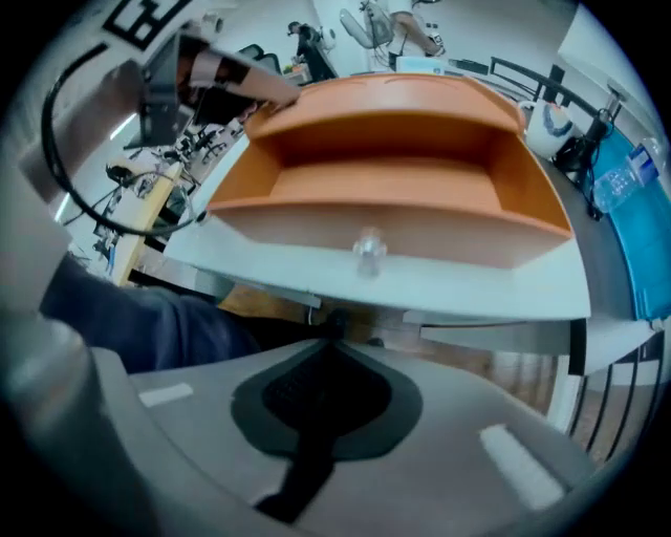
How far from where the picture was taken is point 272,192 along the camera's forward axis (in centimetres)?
17.5

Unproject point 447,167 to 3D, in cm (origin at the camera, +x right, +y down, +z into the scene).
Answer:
(11.1, -9.5, 12.2)

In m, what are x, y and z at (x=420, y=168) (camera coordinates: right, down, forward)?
(0.084, -0.093, 0.129)

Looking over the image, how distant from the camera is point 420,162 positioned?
131mm

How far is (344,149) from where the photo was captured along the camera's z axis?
0.15m

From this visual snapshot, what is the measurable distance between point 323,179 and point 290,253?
3.39 inches

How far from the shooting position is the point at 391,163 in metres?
0.14

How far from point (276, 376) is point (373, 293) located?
0.255ft

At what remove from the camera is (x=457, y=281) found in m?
0.10

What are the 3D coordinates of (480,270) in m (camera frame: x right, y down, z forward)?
(0.108, 0.005, 0.092)

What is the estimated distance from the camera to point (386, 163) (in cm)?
14.1

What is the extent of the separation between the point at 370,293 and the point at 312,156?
17.2 centimetres

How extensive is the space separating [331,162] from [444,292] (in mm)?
169

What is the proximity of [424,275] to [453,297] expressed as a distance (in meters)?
0.03

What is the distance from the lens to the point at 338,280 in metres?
0.12

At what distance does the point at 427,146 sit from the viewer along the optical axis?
0.12m

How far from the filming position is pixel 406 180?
12.9 centimetres
